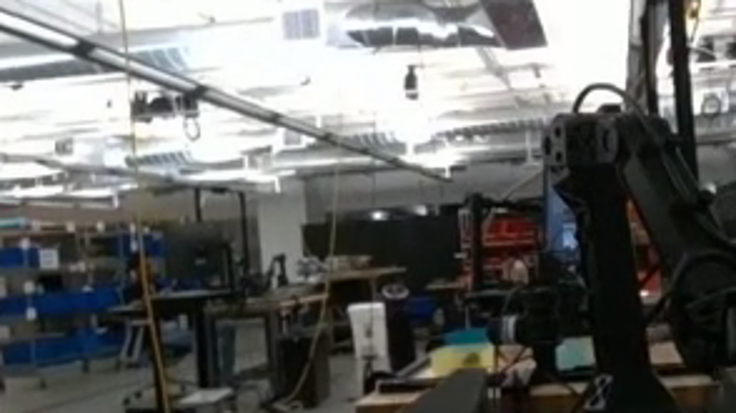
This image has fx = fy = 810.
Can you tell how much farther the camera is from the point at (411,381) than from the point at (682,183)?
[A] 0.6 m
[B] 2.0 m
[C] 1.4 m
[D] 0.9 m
[C]
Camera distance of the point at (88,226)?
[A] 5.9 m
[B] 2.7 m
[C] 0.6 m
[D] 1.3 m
[A]
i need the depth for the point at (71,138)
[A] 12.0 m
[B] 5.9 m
[B]
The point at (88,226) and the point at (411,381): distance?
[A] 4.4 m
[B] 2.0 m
[A]
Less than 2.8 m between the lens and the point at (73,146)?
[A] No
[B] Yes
[A]
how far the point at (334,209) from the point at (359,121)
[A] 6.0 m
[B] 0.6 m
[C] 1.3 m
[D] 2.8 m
[B]
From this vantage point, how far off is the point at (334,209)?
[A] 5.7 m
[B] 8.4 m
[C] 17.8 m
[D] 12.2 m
[A]
